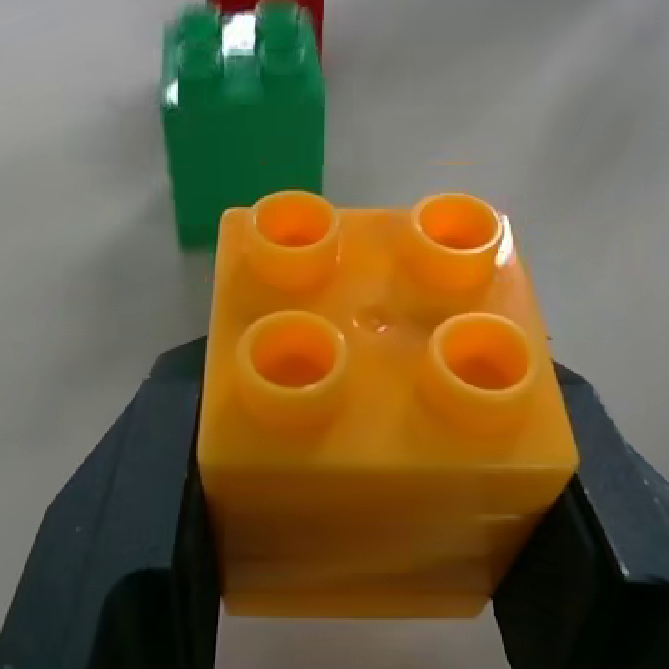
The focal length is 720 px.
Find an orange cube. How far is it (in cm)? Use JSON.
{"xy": [386, 437], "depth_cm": 6.4}
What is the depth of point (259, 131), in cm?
14.7
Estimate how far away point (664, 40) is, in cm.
22.4
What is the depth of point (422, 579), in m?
0.076
